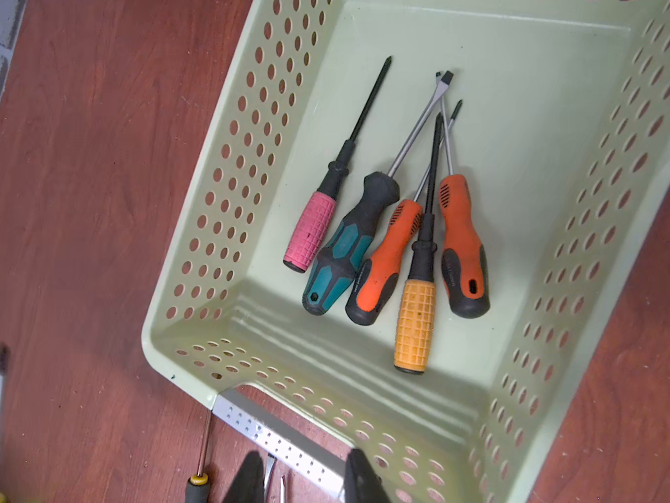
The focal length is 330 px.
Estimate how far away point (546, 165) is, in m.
0.206
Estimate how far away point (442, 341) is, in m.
0.220
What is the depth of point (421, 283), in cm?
20.9
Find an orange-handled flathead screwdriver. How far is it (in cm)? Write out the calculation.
Pixel: (377, 277)
Edge pixels: (358, 324), (412, 197)
Apparent size = √((412 − 358)² + (324 − 197)²) = 138 px
True size ≈ 8.7 cm
Distance = focal length × true size / apparent size = 330 × 8.7 / 138 = 20.8 cm
